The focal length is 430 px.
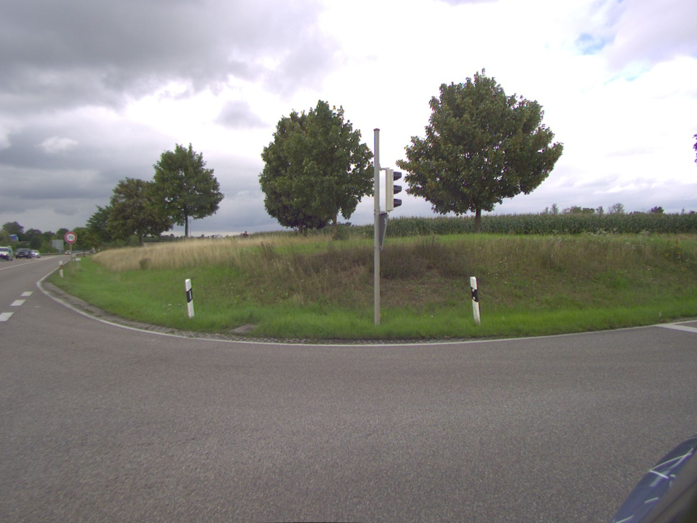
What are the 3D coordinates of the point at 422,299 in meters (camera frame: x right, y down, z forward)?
(1.94, 0.97, 11.74)

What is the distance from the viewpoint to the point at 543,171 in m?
23.8

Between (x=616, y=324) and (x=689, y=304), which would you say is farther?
(x=689, y=304)

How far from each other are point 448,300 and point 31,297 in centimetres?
1267

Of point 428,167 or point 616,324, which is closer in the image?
point 616,324

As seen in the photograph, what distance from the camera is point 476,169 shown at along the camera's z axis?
76.3ft

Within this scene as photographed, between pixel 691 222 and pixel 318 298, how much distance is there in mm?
37689

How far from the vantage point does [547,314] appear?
986 centimetres

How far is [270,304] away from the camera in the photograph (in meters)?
11.1

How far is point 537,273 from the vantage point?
45.1 feet

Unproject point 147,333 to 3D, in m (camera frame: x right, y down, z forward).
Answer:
(-3.80, 1.30, 7.89)

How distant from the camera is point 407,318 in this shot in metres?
8.91

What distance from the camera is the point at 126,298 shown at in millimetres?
12065

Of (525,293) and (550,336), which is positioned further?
(525,293)

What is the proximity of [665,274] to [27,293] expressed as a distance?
2148cm

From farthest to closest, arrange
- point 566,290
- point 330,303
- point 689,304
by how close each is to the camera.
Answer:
point 566,290 > point 689,304 > point 330,303

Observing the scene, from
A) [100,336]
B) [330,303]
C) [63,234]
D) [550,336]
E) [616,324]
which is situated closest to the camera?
[100,336]

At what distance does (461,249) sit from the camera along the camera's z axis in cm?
1396

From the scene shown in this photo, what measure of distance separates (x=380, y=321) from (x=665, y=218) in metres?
37.4

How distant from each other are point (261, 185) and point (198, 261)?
89.0 ft

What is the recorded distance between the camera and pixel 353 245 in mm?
14193

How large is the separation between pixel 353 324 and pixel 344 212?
11158 millimetres

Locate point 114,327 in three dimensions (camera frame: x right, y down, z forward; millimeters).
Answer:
(-4671, 1273, 8303)
